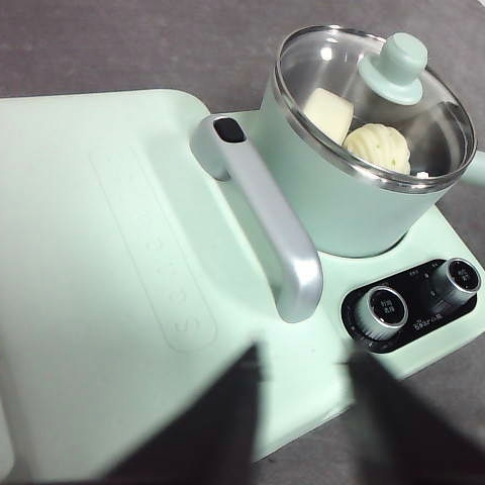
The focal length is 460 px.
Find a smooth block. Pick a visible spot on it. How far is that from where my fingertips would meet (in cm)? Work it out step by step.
Where the fingertips would meet: at (310, 353), depth ~ 12.3 cm
Smooth block: at (328, 113), depth ~ 33.7 cm
Forward = object depth - fingertip depth = 33.7 - 12.3 = 21.4 cm
Right of the fingertips ~ 1.5 cm
Down from the fingertips ~ -12.5 cm
Straight-line distance = sqrt(forward**2 + right**2 + down**2) = sqrt(21.4**2 + 1.5**2 + (-12.5)**2) = 24.8 cm
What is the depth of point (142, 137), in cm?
31.0
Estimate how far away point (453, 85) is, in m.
0.688
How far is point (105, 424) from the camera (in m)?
0.206
